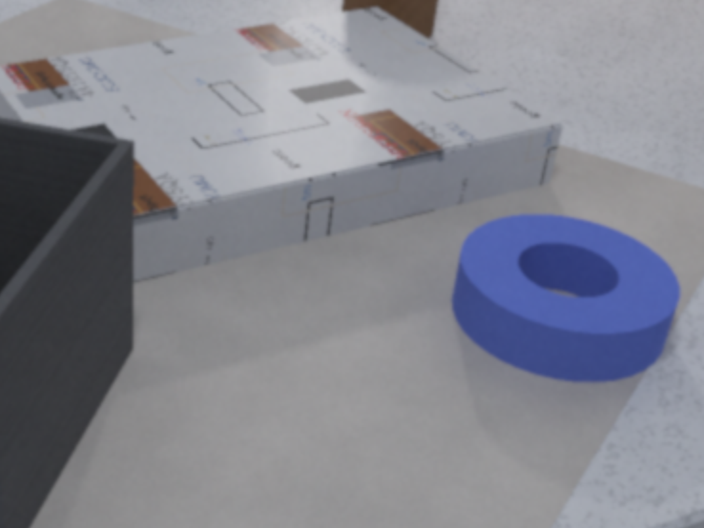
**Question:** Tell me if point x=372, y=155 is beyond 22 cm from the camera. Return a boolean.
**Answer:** True

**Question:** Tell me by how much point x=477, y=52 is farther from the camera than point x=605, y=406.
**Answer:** 22.4 cm

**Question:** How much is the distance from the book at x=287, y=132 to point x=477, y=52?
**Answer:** 18.2 cm

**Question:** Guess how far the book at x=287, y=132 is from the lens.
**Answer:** 43.5 cm

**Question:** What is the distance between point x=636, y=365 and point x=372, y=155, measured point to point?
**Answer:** 11.9 cm

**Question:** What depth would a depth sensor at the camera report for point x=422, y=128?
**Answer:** 44.8 cm

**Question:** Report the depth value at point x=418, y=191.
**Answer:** 44.0 cm

